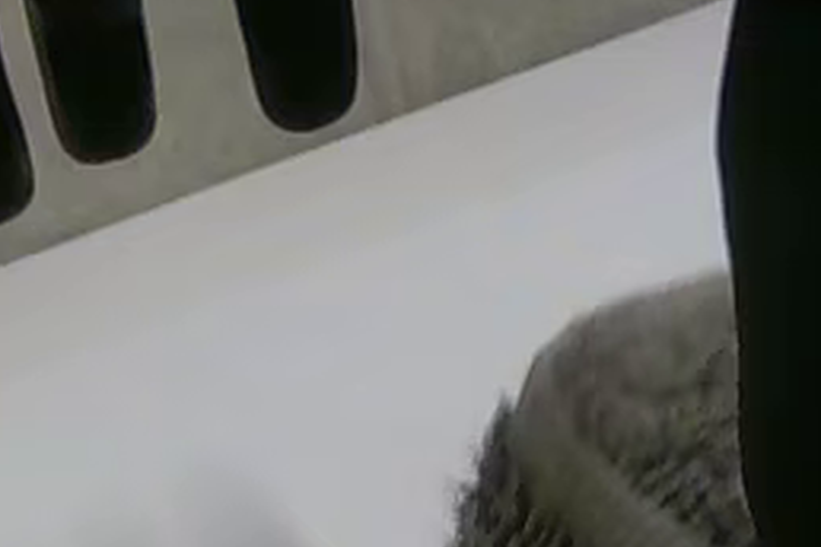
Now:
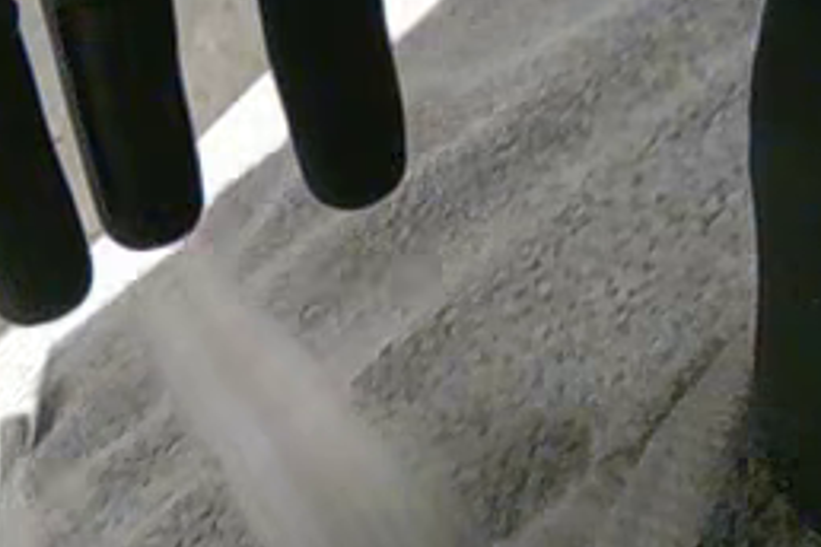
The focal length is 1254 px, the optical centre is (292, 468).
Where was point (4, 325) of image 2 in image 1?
out of view
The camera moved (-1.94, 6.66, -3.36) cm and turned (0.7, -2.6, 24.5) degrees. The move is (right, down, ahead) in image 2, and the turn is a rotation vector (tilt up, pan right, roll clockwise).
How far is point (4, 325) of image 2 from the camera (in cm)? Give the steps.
Same point in image 1: out of view, so can't triangulate
Estimated depth ~ 61.5 cm
